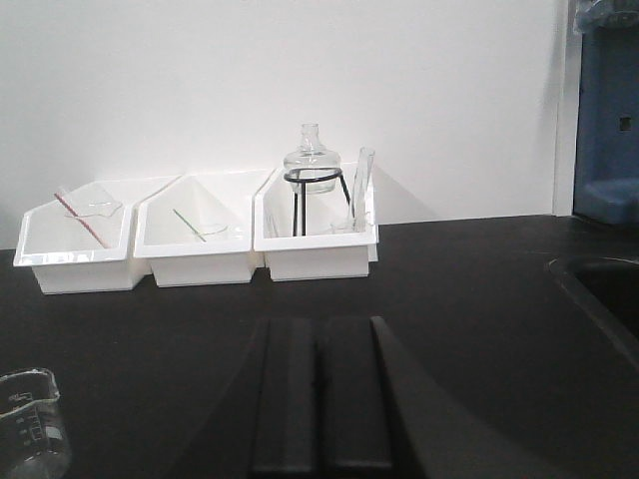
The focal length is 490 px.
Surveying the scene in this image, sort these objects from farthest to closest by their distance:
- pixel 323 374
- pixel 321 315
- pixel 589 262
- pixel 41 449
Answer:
pixel 589 262
pixel 321 315
pixel 41 449
pixel 323 374

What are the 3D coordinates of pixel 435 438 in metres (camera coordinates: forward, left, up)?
(0.070, -0.017, -0.031)

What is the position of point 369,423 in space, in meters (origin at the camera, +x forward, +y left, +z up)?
(0.079, -0.008, -0.032)

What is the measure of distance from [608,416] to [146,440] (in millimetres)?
349

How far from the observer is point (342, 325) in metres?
0.109

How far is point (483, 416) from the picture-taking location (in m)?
0.377

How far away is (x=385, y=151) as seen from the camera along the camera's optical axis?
80.3 centimetres

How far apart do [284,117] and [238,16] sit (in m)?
0.164

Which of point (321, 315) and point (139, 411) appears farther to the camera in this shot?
point (321, 315)

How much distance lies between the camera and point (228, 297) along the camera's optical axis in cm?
61.7

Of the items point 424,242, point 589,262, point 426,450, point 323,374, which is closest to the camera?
point 426,450

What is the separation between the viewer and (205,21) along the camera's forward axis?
2.496 ft

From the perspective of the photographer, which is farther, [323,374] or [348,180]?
[348,180]

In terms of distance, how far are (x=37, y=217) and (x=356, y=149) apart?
0.480m

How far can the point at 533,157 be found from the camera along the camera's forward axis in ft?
2.588

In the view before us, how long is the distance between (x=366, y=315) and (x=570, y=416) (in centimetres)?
22.2

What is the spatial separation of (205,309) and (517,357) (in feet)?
1.137

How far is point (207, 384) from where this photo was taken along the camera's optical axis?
0.449 meters

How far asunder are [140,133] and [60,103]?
0.447 feet

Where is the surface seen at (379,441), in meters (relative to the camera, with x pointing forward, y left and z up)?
(0.075, -0.009, -0.033)

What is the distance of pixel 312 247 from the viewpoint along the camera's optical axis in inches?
23.89

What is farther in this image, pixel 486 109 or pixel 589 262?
pixel 486 109

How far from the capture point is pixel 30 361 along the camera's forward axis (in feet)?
1.697
